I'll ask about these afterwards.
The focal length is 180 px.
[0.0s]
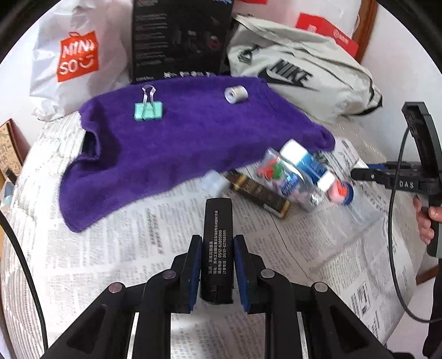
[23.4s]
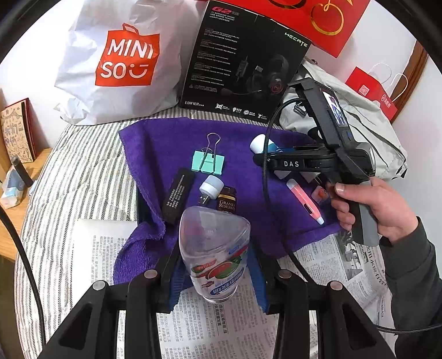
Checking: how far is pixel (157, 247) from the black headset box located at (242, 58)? roughly 32.8 centimetres
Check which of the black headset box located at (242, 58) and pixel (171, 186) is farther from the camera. the black headset box located at (242, 58)
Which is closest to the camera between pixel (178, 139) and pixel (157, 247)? pixel (157, 247)
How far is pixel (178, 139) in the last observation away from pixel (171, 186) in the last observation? roughly 8.7 centimetres
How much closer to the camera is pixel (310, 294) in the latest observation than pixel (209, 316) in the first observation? 4.4 centimetres
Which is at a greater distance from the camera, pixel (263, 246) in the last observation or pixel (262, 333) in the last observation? pixel (263, 246) in the last observation
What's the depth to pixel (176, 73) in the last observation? roughly 26.9 centimetres
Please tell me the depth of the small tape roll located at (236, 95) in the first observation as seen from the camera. roughly 29.4 centimetres
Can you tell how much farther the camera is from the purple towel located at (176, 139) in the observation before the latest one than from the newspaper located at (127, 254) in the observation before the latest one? roughly 9.3 centimetres
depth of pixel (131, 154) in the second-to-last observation roughly 19.5 centimetres
